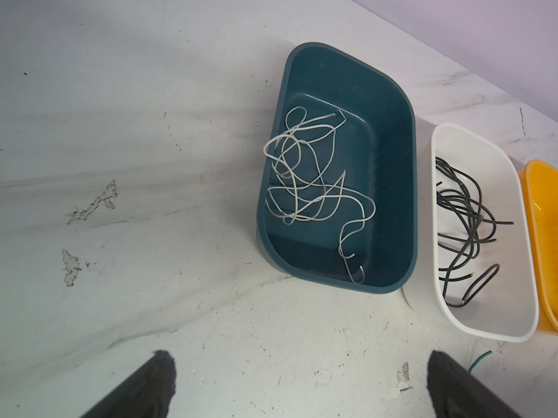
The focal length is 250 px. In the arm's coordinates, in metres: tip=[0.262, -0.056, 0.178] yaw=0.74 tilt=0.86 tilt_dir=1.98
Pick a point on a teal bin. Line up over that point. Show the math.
Teal bin: at (407, 218)
Where the gripper would land: (240, 338)
Gap right in the picture ≈ 0.158 m
Gap up in the picture ≈ 0.109 m
Picture right, in the arm's axes = (cos(yaw), sin(yaw)) = (cos(0.74), sin(0.74)) = (0.738, 0.674)
Picture up, in the arm's axes = (-sin(yaw), cos(yaw)) = (-0.674, 0.738)
Move = gap right × picture right + gap up × picture up = 0.158 × (0.738, 0.674) + 0.109 × (-0.674, 0.738) = (0.043, 0.187) m
New position = tip + move = (0.262, -0.056) + (0.043, 0.187) = (0.305, 0.131) m
Length of the move = √(0.043² + 0.187²) = 0.192 m
Lined up before the move (within 0.02 m)? 0.192 ≥ 0.02, so no
